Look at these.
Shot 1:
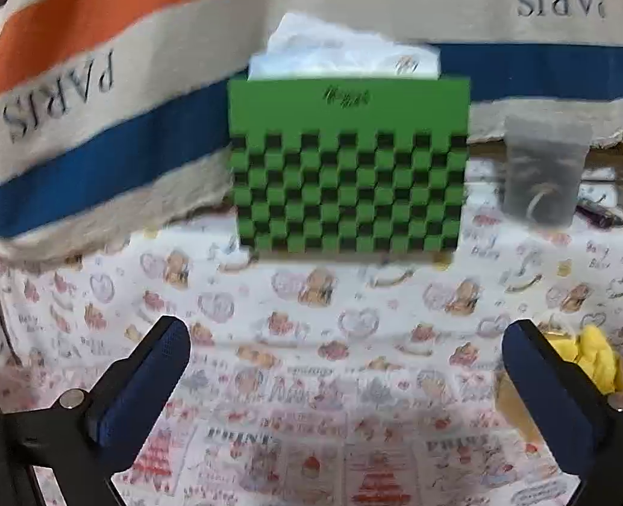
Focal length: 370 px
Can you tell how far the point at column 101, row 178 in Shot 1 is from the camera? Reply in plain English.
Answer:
Seen from the camera, the point at column 101, row 178 in Shot 1 lies at a depth of 28.9 cm.
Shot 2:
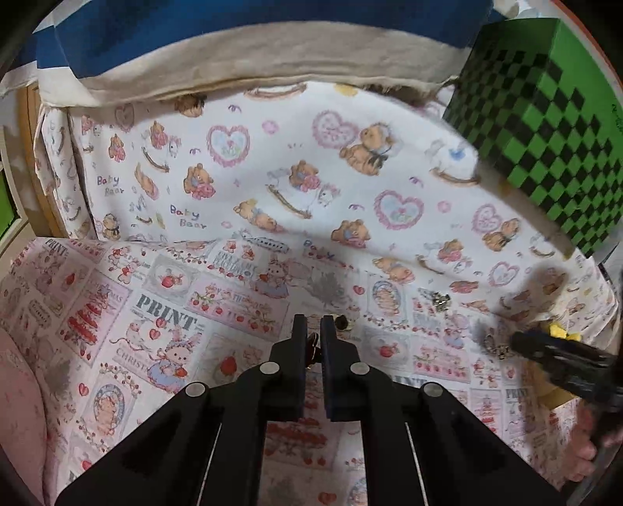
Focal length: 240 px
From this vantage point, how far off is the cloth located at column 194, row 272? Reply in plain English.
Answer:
The distance between the camera and the cloth located at column 194, row 272 comes out to 17.5 cm.
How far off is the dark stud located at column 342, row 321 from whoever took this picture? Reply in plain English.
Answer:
The camera is separated from the dark stud located at column 342, row 321 by 17.3 cm.
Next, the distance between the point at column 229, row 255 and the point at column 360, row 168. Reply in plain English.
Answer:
The distance from the point at column 229, row 255 to the point at column 360, row 168 is 12.6 cm.
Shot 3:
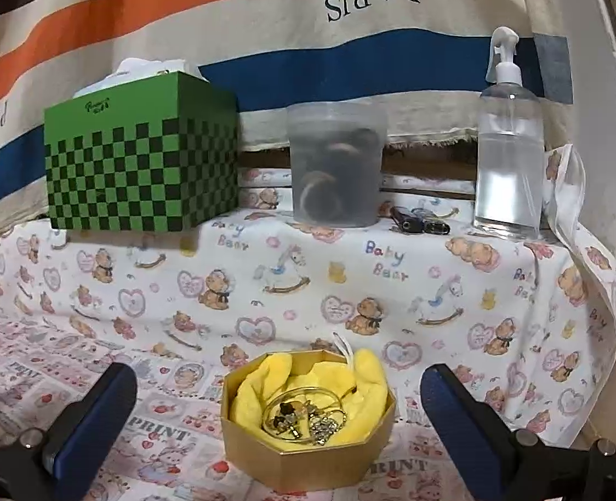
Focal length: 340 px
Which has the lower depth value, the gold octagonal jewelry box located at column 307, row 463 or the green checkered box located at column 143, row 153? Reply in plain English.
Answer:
Weighing the gold octagonal jewelry box located at column 307, row 463 against the green checkered box located at column 143, row 153 for camera distance, the nearer is the gold octagonal jewelry box.
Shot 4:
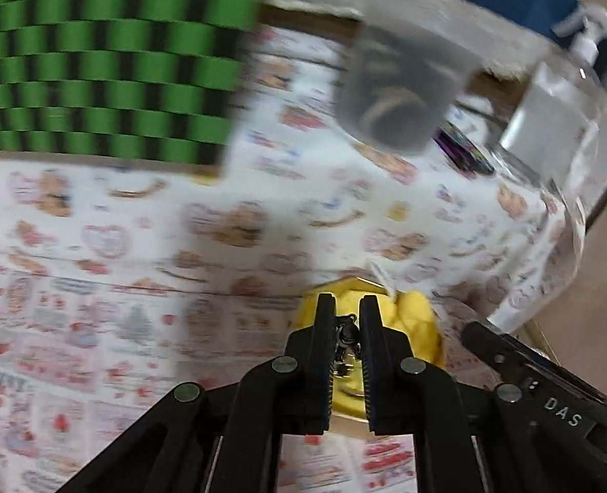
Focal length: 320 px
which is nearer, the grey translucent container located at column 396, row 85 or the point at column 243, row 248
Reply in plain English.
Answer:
Weighing the grey translucent container located at column 396, row 85 against the point at column 243, row 248 for camera distance, the nearer is the grey translucent container located at column 396, row 85.
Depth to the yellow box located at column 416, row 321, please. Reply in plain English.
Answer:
Measured from the camera, the yellow box located at column 416, row 321 is 23.5 cm away.
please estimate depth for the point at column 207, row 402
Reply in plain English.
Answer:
The image puts the point at column 207, row 402 at a depth of 7.2 cm.
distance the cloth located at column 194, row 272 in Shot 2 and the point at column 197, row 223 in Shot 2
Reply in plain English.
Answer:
distance from the cloth located at column 194, row 272 in Shot 2 to the point at column 197, row 223 in Shot 2 is roughly 5.6 cm
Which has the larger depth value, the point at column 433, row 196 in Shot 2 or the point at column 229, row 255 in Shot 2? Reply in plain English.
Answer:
Of the point at column 433, row 196 in Shot 2 and the point at column 229, row 255 in Shot 2, the more distant from the viewpoint is the point at column 229, row 255 in Shot 2.
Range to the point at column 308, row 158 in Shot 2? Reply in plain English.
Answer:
The point at column 308, row 158 in Shot 2 lies at roughly 15.1 cm from the camera.
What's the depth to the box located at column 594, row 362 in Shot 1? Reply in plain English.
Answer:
The box located at column 594, row 362 in Shot 1 sits 26.9 cm from the camera.
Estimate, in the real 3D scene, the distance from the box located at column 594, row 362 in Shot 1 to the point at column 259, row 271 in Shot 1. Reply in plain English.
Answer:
Measured in 3D, the distance from the box located at column 594, row 362 in Shot 1 to the point at column 259, row 271 in Shot 1 is 33.3 cm.
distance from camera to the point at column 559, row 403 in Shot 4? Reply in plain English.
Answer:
In camera coordinates, the point at column 559, row 403 in Shot 4 has a depth of 9.7 cm.
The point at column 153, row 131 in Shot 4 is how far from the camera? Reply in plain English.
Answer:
From where the picture was taken, the point at column 153, row 131 in Shot 4 is about 12.3 cm away.
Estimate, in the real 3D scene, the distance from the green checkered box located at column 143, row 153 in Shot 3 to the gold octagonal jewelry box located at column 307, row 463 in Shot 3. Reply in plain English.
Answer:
The distance separating the green checkered box located at column 143, row 153 in Shot 3 and the gold octagonal jewelry box located at column 307, row 463 in Shot 3 is roughly 25.6 cm.
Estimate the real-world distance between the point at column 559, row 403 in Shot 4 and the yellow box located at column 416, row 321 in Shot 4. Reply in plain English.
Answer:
Taking depth into account, the point at column 559, row 403 in Shot 4 and the yellow box located at column 416, row 321 in Shot 4 are 14.2 cm apart.
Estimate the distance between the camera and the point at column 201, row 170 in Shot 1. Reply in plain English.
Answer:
The point at column 201, row 170 in Shot 1 lies at roughly 33.0 cm from the camera.
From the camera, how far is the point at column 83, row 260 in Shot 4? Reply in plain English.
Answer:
Seen from the camera, the point at column 83, row 260 in Shot 4 lies at a depth of 20.0 cm.
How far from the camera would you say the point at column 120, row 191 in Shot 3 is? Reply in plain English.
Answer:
The point at column 120, row 191 in Shot 3 is at a depth of 25.6 cm.
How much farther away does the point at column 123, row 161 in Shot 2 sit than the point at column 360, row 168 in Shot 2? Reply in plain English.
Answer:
The difference in camera distance, the point at column 123, row 161 in Shot 2 minus the point at column 360, row 168 in Shot 2, is 3.0 cm.
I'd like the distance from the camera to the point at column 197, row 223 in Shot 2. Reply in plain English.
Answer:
The camera depth at the point at column 197, row 223 in Shot 2 is 20.6 cm.
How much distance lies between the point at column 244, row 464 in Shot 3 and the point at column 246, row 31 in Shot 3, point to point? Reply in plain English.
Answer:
The segment joining the point at column 244, row 464 in Shot 3 and the point at column 246, row 31 in Shot 3 has a length of 40.2 cm.
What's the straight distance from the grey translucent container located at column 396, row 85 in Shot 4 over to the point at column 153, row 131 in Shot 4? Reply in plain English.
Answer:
The vector from the grey translucent container located at column 396, row 85 in Shot 4 to the point at column 153, row 131 in Shot 4 has a length of 14.1 cm.
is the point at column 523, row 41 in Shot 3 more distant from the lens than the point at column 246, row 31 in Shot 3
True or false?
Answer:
false
